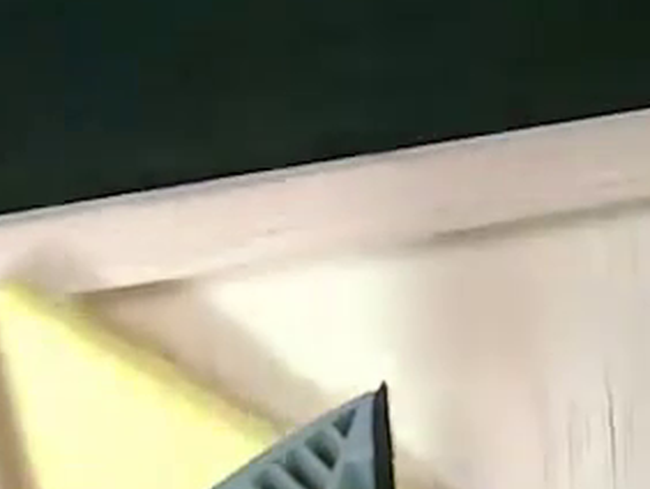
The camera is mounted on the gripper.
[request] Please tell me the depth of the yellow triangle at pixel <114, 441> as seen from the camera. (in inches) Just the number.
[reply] 5.3
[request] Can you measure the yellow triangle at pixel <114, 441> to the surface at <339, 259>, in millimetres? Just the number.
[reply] 36
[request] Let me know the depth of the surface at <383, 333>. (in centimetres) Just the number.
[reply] 13.7
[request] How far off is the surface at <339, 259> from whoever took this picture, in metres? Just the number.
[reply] 0.134
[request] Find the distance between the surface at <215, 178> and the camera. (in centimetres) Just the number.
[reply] 13.5
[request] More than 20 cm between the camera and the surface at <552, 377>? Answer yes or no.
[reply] no
